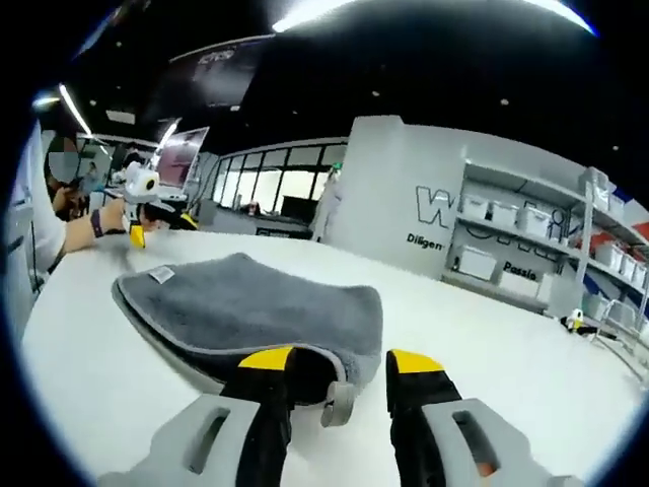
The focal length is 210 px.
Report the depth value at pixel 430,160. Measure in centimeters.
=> 243.5cm
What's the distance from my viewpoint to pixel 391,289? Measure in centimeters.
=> 57.9cm
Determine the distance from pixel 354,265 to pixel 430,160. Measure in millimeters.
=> 2353mm
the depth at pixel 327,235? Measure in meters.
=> 3.095m
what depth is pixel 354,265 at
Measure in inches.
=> 32.3in
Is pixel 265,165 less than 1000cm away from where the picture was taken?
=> Yes
